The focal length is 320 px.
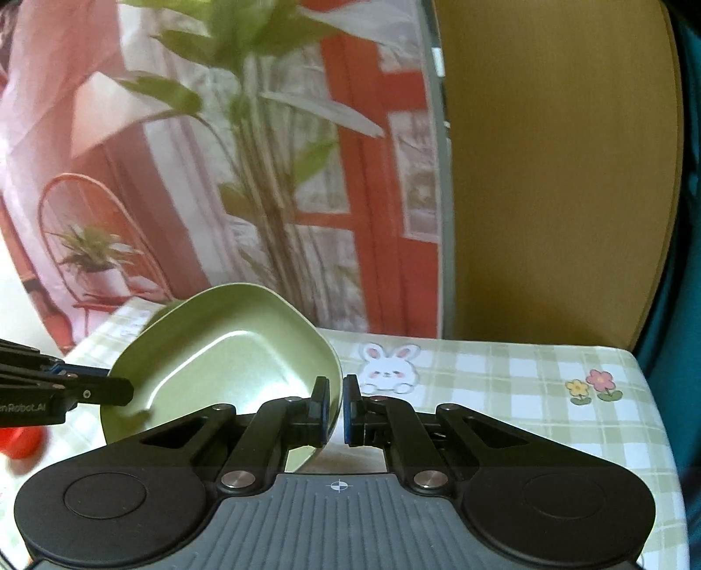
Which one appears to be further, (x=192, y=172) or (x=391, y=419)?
(x=192, y=172)

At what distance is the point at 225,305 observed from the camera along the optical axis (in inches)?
8.00

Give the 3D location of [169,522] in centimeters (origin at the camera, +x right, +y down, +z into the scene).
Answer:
(-2.7, 3.6, 4.0)

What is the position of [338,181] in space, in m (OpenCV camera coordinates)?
(0.002, -0.147, 0.367)

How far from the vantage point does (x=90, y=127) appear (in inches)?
14.84

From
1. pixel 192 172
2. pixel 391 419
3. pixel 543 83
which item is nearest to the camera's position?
pixel 391 419

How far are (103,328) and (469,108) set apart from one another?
73.5 centimetres

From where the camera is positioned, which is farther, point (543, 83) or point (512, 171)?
point (512, 171)

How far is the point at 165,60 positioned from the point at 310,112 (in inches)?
9.01

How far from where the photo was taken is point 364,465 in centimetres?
27.5

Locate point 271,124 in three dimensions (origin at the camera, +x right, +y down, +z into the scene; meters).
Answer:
(-0.077, -0.215, 0.340)

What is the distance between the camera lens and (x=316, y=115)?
1.060 ft

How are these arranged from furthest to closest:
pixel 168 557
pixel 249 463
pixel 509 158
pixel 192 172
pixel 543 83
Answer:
1. pixel 192 172
2. pixel 509 158
3. pixel 543 83
4. pixel 249 463
5. pixel 168 557

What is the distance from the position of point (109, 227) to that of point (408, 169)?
0.56m

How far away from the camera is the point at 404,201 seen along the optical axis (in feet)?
1.17

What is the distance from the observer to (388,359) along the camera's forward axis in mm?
394

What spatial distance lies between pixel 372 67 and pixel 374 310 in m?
0.31

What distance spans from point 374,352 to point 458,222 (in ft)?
0.65

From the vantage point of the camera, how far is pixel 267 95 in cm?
31.8

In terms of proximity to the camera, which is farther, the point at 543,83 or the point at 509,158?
the point at 509,158

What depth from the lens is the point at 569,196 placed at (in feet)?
0.98

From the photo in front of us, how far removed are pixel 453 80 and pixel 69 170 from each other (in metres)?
0.67

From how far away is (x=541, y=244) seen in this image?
35.1 cm
